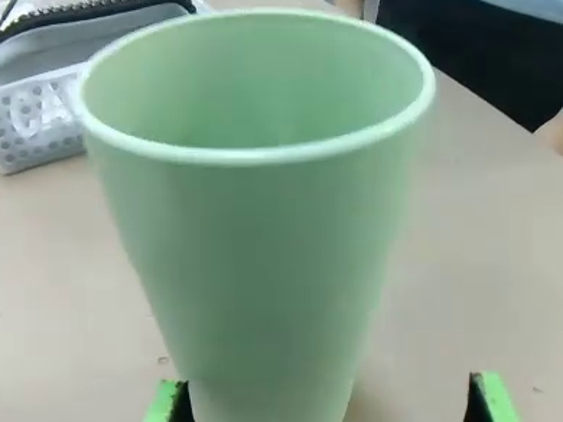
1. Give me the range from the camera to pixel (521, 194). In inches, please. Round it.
13 inches
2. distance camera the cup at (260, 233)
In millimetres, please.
97 millimetres
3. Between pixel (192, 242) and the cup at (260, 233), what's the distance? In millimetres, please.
14 millimetres
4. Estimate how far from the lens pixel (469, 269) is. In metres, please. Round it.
0.28 metres
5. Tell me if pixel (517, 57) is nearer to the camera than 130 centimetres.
yes
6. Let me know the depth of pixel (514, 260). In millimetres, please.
285 millimetres
